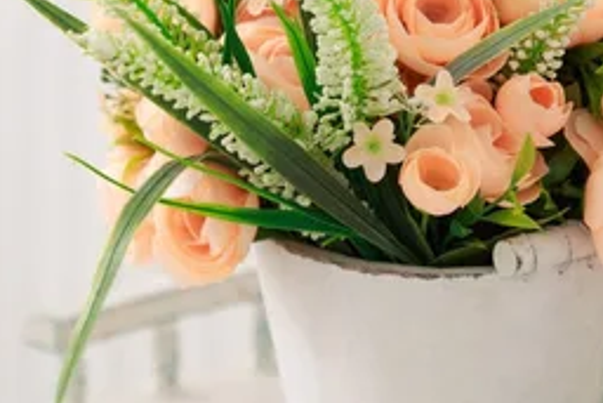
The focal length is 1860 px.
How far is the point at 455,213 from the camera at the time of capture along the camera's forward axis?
2.82 ft

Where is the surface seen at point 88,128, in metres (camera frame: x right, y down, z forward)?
(-0.18, -0.06, 1.61)

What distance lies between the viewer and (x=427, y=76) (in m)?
0.84

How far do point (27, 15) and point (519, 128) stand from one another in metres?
0.88

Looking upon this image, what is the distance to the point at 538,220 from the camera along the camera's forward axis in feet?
2.89

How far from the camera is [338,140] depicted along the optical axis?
2.69ft

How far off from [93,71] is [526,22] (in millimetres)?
836

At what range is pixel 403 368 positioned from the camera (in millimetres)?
887

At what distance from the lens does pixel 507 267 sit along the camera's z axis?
85 cm

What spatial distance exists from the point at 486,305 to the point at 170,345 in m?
0.38

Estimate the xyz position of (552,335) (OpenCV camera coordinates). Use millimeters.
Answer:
(119, 64, 891)

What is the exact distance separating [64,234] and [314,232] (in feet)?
2.74

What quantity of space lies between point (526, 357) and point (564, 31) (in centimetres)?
16

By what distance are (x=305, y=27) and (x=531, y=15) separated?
111mm

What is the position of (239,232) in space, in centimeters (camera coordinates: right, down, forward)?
(-3, 1, 87)

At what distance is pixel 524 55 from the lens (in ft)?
2.76

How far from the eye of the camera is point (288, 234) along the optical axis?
903mm

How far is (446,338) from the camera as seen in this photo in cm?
88
